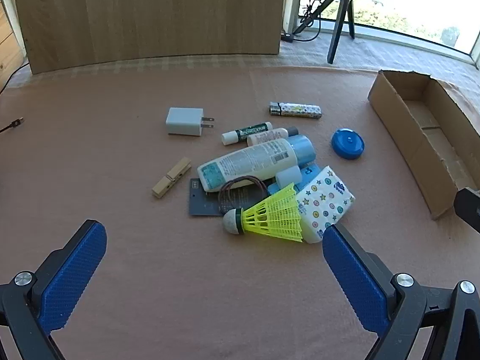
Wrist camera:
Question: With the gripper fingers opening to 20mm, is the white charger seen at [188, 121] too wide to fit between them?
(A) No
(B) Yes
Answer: (B)

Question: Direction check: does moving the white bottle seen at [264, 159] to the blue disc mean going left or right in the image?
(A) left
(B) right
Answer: (B)

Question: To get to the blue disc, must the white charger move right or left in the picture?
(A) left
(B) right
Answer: (B)

